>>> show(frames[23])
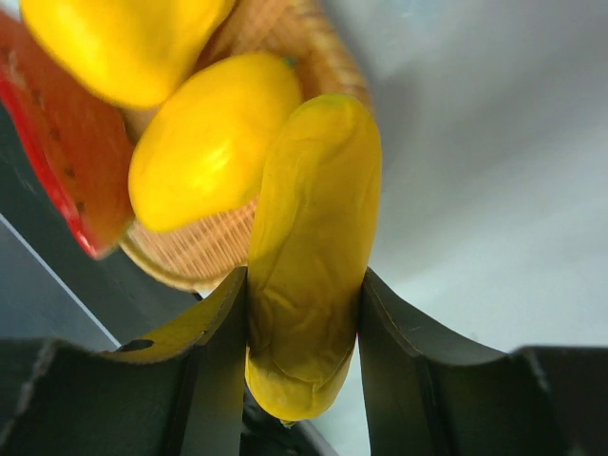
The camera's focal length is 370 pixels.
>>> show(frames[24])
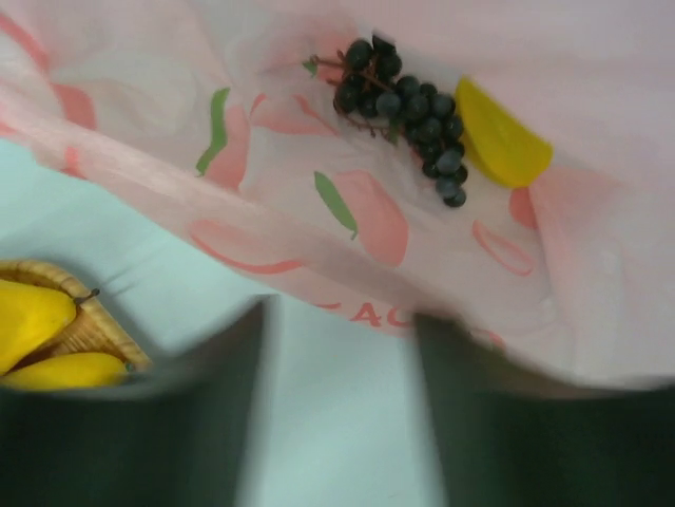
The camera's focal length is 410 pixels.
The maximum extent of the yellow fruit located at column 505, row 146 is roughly 3 inches.
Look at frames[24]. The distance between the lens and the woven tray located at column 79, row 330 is 11 inches.
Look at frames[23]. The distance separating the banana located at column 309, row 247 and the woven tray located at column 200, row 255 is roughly 6 inches.
